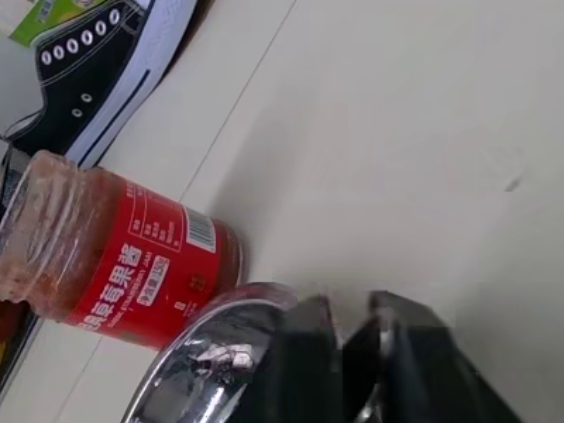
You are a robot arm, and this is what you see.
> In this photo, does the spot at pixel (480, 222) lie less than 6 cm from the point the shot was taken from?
nope
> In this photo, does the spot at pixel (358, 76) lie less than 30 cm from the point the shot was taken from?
yep
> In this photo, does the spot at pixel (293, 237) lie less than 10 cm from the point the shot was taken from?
nope
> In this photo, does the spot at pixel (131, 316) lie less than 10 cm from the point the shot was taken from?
nope
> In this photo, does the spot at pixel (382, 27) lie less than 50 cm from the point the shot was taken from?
yep
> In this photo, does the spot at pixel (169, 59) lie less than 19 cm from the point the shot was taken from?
nope
